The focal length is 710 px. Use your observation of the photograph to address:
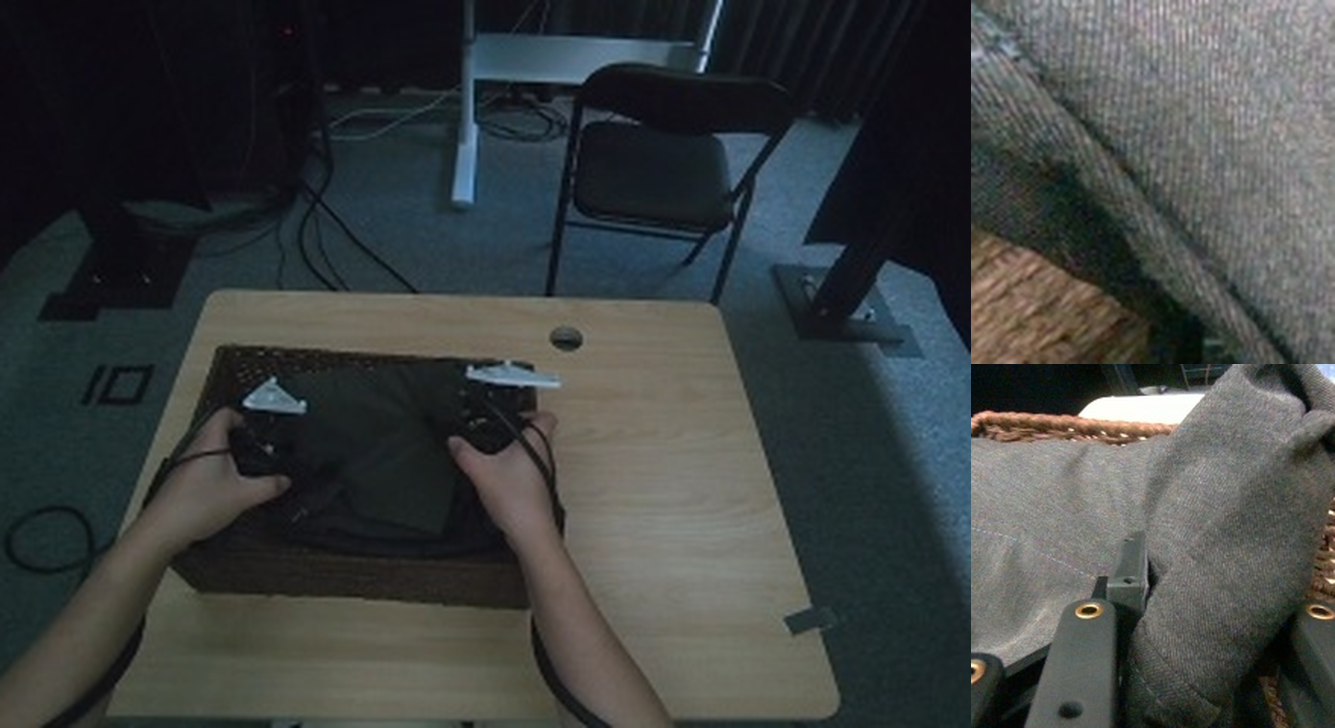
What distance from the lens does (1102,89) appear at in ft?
0.230

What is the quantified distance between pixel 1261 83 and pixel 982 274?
16.6 centimetres

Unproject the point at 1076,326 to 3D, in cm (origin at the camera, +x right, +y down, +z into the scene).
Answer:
(-2.1, 4.2, 21.0)

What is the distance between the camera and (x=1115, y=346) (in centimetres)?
20.6

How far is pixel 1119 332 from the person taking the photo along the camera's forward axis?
0.208m

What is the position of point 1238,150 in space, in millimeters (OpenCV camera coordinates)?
(8, -3, 68)

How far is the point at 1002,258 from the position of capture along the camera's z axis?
22.2 centimetres

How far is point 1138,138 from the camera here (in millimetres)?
70

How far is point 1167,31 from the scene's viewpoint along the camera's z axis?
0.070 m

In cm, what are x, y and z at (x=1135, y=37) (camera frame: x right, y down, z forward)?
(-0.1, -1.3, 7.0)

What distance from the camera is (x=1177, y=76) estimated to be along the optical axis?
6.9cm

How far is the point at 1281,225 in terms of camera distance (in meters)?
0.067

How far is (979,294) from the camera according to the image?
217mm
